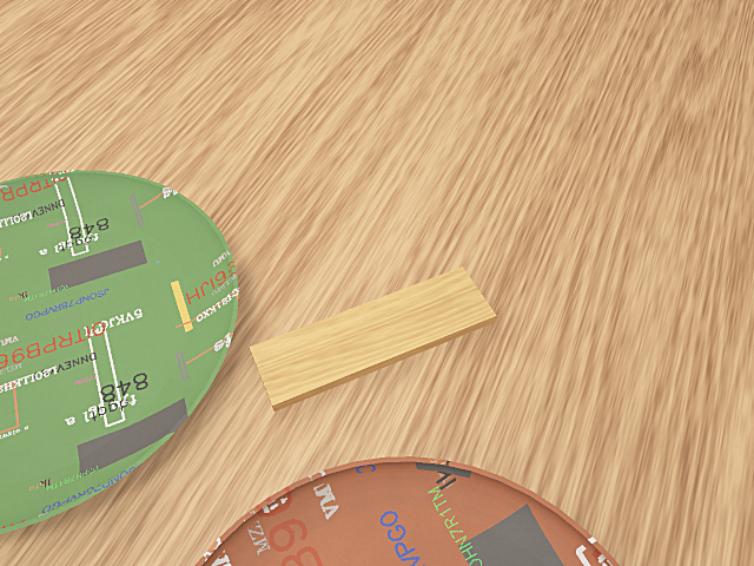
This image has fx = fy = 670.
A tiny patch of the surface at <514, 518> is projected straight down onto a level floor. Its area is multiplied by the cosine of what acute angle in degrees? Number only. 20
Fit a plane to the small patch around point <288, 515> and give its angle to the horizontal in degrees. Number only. 24
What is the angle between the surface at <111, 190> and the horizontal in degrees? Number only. 27
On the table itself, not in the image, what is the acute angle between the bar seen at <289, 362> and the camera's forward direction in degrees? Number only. 67
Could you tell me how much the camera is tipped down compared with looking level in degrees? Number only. 52
